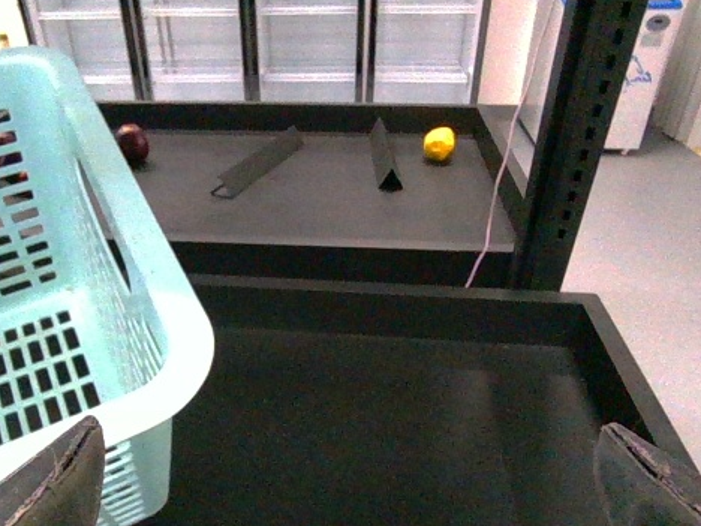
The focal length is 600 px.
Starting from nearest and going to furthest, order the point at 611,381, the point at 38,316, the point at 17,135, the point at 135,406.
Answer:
the point at 135,406 < the point at 17,135 < the point at 38,316 < the point at 611,381

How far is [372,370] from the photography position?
2.434 ft

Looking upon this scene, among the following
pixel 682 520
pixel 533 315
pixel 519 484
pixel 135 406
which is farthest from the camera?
pixel 533 315

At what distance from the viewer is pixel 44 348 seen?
0.437 meters

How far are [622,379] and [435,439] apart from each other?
213mm

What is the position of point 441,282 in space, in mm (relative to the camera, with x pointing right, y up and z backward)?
(132, -30, -893)

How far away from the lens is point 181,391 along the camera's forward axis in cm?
21.7

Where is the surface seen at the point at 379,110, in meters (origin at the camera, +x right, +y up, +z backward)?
(0.070, 0.381, -1.540)

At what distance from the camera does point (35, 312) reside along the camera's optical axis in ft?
1.498

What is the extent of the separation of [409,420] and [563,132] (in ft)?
1.244

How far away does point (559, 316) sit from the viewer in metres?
0.790

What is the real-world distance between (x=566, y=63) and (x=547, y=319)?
0.309m

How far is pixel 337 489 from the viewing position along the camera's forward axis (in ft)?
1.906

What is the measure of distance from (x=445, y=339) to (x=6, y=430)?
55.4 cm

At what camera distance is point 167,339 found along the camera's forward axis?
0.233 m

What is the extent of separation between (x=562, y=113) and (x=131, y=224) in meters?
0.593

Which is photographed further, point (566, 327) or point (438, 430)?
point (566, 327)

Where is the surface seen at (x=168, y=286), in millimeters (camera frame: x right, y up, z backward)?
(-78, -10, -250)

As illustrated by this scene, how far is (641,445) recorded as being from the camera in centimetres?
9.2

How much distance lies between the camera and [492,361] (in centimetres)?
77.2

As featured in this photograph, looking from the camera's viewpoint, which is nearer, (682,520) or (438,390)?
(682,520)

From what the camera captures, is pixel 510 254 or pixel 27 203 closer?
pixel 27 203

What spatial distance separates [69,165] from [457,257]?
597mm
